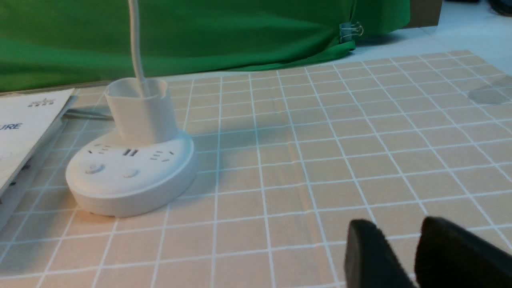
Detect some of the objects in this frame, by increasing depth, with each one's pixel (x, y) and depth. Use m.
1. white round power strip: [107, 176]; 0.347 m
2. white printed paper: [25, 119]; 0.428 m
3. green cloth: [46, 43]; 0.562 m

